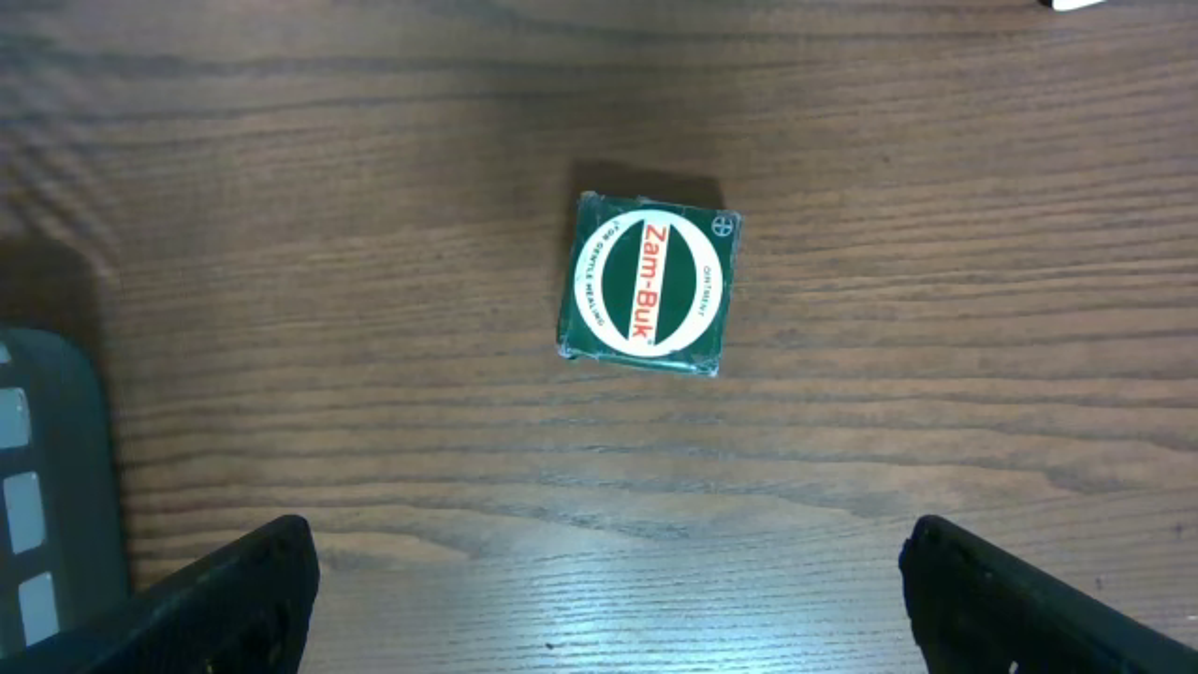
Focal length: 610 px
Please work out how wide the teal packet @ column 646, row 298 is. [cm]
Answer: Approximately 6.1 cm.
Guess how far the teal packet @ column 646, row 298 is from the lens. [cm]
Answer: It's roughly 23.0 cm from the lens.
